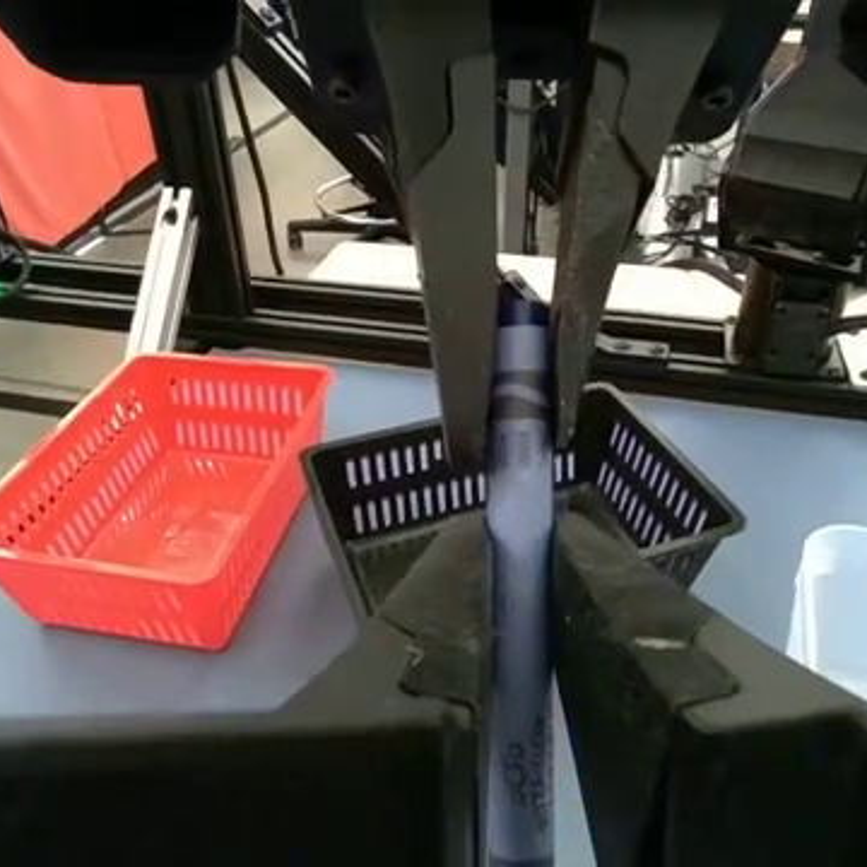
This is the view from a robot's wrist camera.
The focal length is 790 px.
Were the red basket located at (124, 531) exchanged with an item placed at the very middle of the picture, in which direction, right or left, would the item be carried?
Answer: Left
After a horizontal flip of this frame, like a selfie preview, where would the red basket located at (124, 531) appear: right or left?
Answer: Right
